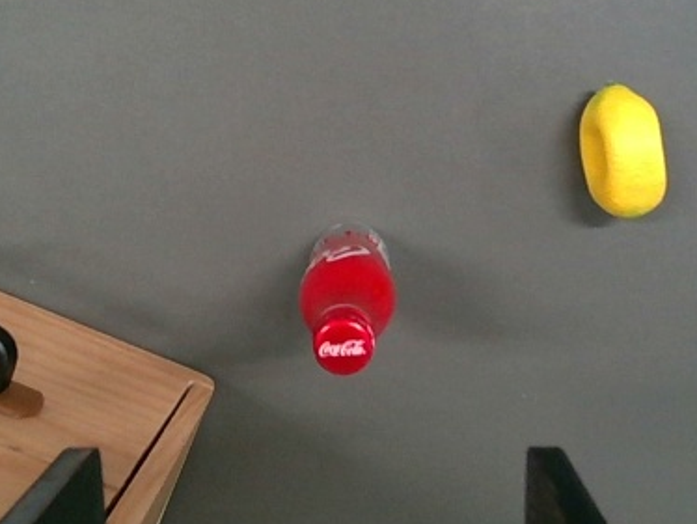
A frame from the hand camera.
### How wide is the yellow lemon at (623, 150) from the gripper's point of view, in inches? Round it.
Maybe 2 in.

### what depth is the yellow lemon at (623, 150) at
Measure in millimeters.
The yellow lemon at (623, 150) sits about 441 mm away.

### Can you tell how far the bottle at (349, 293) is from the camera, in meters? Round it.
Around 0.36 m.

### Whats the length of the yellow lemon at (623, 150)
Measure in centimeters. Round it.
About 9 cm, I think.

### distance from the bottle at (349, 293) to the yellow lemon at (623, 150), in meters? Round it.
Best guess: 0.20 m.

